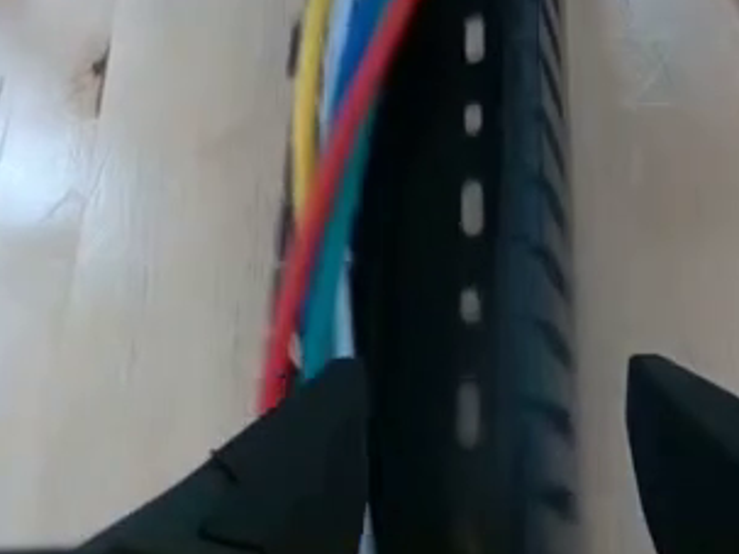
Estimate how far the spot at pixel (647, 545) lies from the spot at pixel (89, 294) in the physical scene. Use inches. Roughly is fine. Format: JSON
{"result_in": 7}
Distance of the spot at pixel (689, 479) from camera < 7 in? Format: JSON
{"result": true}
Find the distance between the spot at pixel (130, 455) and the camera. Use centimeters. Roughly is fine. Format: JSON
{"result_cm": 23}
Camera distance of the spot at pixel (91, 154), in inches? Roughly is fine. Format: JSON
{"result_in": 12}
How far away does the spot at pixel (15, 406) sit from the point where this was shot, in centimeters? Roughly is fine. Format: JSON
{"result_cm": 25}
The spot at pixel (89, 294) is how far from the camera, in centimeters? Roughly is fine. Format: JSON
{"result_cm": 26}
